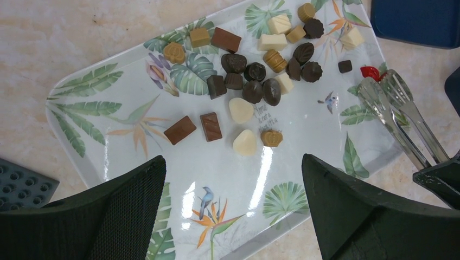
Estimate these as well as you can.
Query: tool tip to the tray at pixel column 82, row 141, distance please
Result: About 22.5 cm.
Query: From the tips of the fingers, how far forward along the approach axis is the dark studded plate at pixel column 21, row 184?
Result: About 4.0 cm.
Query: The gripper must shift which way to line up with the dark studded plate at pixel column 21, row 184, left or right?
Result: Left.
